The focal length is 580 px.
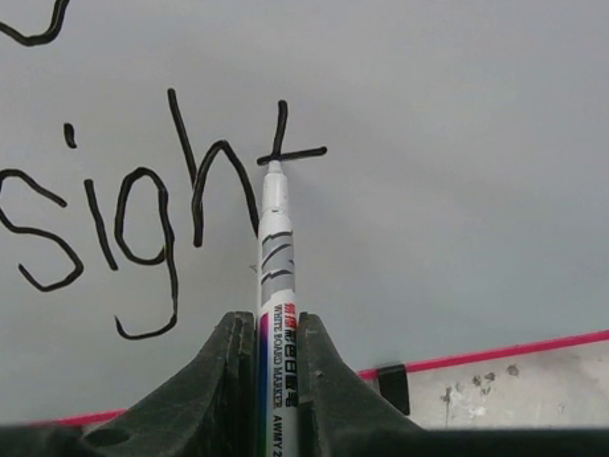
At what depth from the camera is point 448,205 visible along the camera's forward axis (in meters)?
0.213

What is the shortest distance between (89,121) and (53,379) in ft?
0.402

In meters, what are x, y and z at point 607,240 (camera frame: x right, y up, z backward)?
(0.120, -0.005, -0.229)

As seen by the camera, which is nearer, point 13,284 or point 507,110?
point 507,110

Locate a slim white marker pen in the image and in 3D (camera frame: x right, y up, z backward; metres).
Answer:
(277, 330), at (-0.006, -0.024, -0.133)

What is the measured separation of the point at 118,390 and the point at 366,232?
0.131m

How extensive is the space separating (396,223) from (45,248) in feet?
0.421

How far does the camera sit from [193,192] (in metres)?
0.200

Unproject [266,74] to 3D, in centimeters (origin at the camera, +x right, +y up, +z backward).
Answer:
(-1.2, 4.7, -17.9)

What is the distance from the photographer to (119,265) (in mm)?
214

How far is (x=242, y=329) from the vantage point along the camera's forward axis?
127 mm

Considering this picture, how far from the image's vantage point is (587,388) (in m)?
0.281

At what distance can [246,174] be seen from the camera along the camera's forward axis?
19.8cm

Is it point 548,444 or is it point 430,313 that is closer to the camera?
point 548,444

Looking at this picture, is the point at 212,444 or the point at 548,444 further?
the point at 212,444

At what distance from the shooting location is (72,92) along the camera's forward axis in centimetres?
17.7

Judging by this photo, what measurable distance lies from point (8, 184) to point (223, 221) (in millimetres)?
73

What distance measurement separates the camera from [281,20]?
0.171 meters
